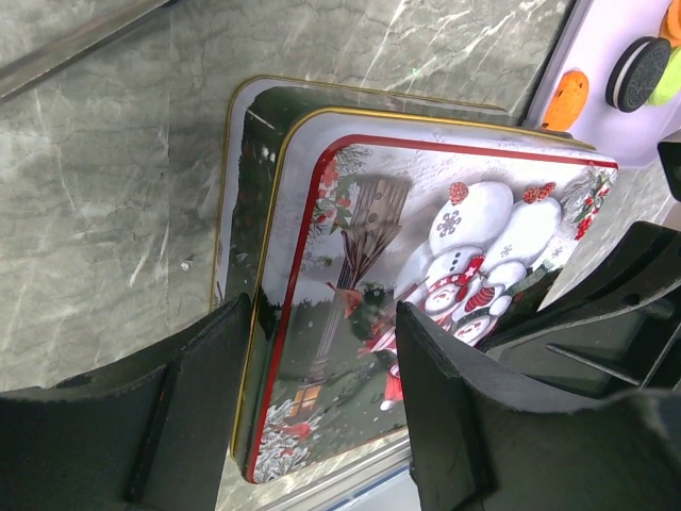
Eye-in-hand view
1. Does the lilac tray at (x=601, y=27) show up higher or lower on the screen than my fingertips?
Higher
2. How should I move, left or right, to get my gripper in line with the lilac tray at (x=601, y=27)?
Right
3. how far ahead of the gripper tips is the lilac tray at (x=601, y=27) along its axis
Roughly 17.6 centimetres
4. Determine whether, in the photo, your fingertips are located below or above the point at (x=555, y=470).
Above
